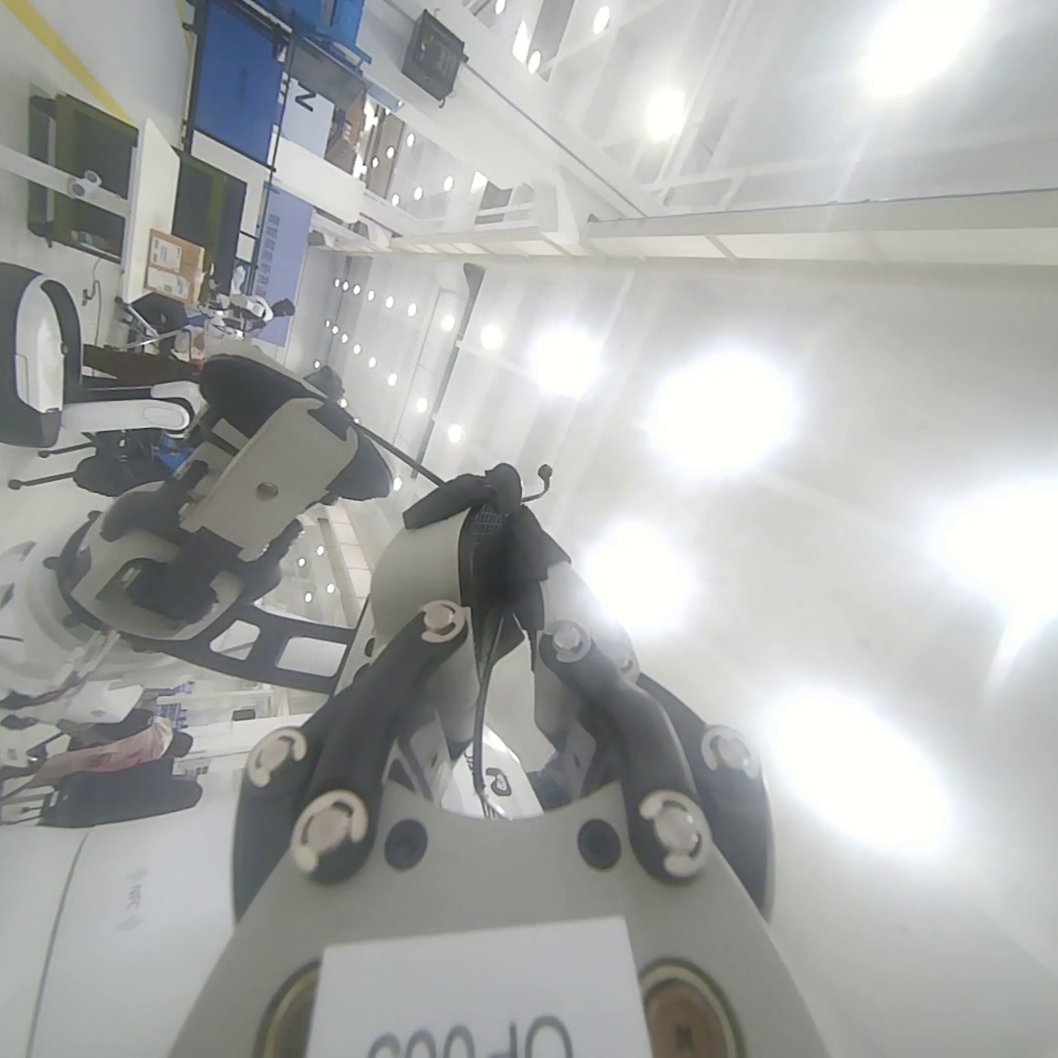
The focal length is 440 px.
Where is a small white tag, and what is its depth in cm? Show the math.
Pixel: (558, 990)
Edges: (319, 987), (638, 987)
Apparent size = 638 - 319 = 319 px
Physical size: about 3.6 cm
Depth = focal length * physical size / apparent size = 440 * 3.6 / 319 = 5.0 cm
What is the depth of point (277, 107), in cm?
495.4
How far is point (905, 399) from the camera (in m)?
3.551
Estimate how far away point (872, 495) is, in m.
3.578
